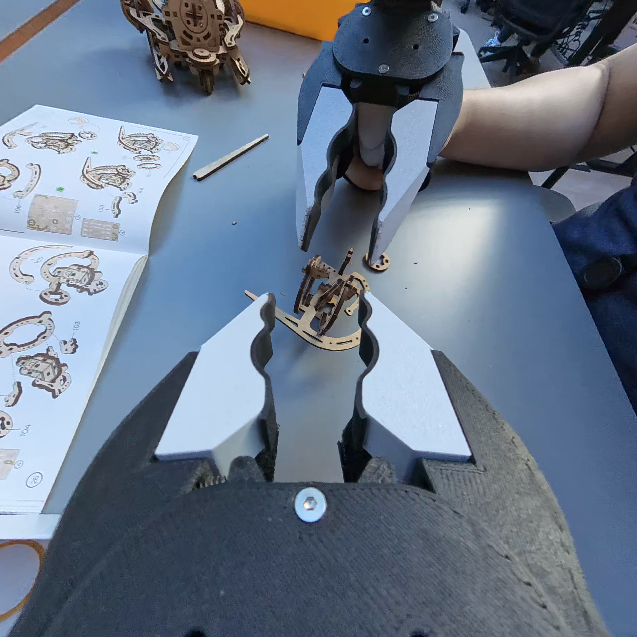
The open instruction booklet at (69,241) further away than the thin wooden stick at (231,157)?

no

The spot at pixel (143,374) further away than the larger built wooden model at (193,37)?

no

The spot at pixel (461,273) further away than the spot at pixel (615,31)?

no

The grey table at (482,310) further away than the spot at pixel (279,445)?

yes

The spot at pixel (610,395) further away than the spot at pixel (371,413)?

yes

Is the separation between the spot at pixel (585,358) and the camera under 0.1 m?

no

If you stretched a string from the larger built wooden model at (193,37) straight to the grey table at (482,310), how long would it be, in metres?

0.378

